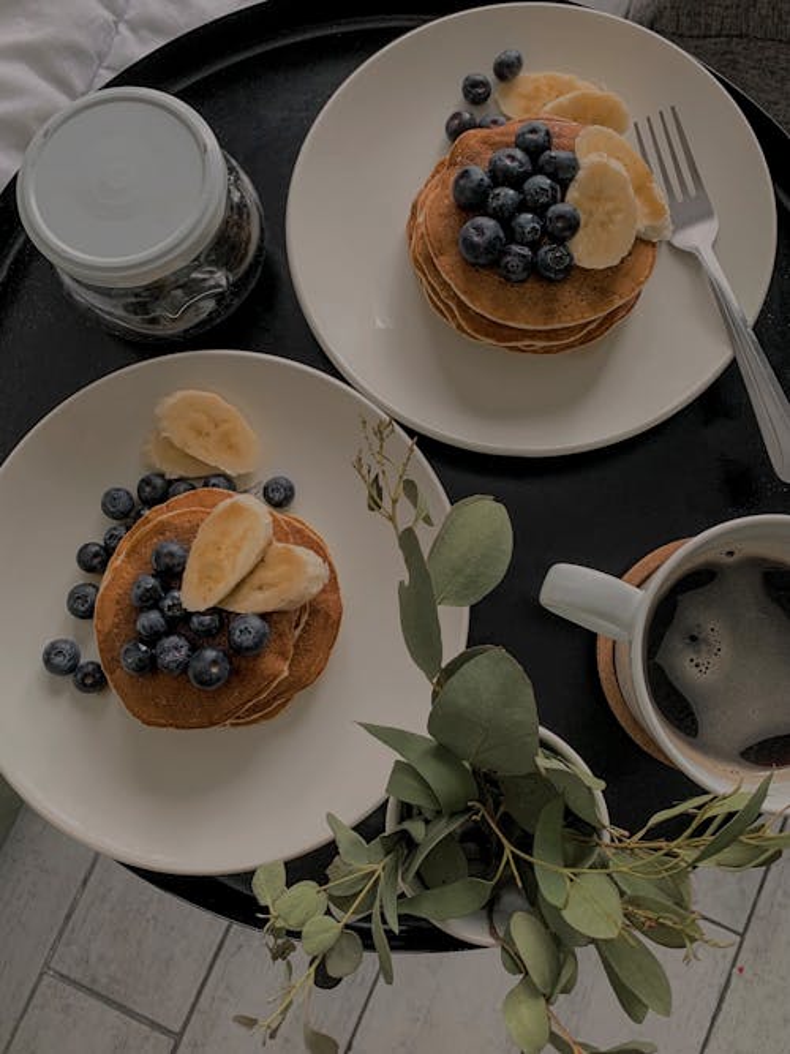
<question>From this vantage point, how far off is the mug handle seen at (591, 599)? Use a full sentence.</question>
<answer>The camera sees the mug handle seen at (591, 599) at a depth of 63.1 cm.</answer>
<question>Give an estimate of the distance between the green leaf seen at (419, 609) and the mug handle seen at (591, 599). Use a full sentence.</question>
<answer>The distance separating the green leaf seen at (419, 609) and the mug handle seen at (591, 599) is roughly 12.5 cm.</answer>
<question>Looking at the picture, what's the actual width of the glass jar seen at (141, 212)? Use a full sentence.</question>
<answer>The true width of the glass jar seen at (141, 212) is 8.4 cm.</answer>
<question>Is the banana slice seen at (225, 550)'s width bigger than 5 cm?</question>
<answer>no</answer>
<question>I'm curious how wide the eucalyptus leaf seen at (489, 715) is. Use a full sentence.</question>
<answer>Measured across, the eucalyptus leaf seen at (489, 715) comes to 3.8 cm.</answer>
<question>how long is the thing, the green leaf seen at (419, 609)
Use a full sentence.</question>
<answer>The object referred to as the green leaf seen at (419, 609) is roughly 4.8 cm long.</answer>
<question>How much is the width of the stack of pancakes seen at (504, 299)? Use a full sentence.</question>
<answer>Width-wise, the stack of pancakes seen at (504, 299) comes in at 10.1 cm.</answer>
<question>What is the Euclidean distance between the glass jar seen at (141, 212) and the banana slice seen at (225, 550)? Use a full sentence.</question>
<answer>A straight line from the glass jar seen at (141, 212) to the banana slice seen at (225, 550) would be 14.3 cm long.</answer>
